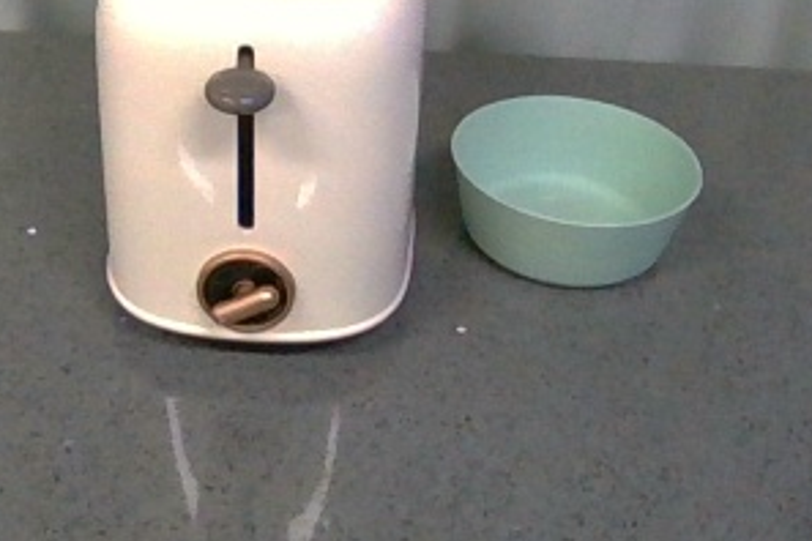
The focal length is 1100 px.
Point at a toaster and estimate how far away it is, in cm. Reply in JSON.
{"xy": [261, 75], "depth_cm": 37.9}
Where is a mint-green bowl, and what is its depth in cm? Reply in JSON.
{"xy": [575, 189], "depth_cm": 58.4}
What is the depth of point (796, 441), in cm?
43.4
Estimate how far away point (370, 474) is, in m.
0.416
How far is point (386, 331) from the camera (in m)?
0.488
